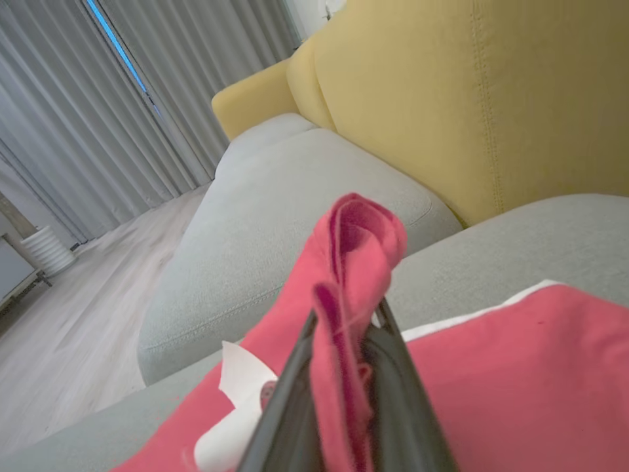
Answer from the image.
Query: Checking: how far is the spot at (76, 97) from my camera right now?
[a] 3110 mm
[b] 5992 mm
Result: a
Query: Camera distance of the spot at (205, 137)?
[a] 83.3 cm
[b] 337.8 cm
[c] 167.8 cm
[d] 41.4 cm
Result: b
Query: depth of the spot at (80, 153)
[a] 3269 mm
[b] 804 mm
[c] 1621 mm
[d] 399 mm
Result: a
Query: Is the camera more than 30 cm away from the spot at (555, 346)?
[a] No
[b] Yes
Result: a
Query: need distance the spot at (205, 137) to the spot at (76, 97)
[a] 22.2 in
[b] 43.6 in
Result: b
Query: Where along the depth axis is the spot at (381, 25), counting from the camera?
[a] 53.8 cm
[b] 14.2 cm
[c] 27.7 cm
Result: a
